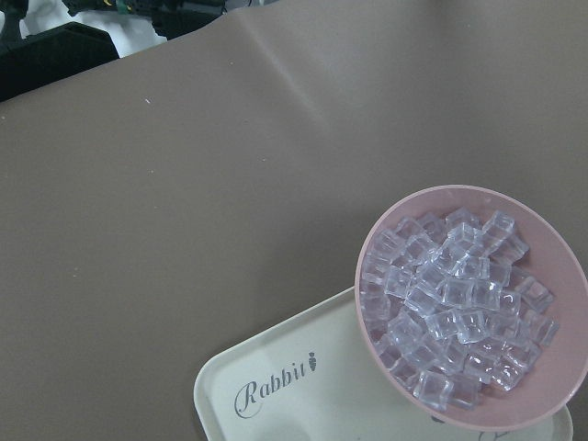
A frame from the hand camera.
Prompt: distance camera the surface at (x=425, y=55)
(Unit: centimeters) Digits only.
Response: 56.8

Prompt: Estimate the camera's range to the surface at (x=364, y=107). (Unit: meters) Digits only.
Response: 0.530

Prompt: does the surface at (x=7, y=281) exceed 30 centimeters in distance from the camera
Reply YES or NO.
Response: YES

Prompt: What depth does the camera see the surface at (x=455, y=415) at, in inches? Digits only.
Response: 13.0

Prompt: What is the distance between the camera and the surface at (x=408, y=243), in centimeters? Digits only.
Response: 39.0

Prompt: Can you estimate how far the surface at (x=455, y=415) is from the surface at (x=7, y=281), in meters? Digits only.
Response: 0.428

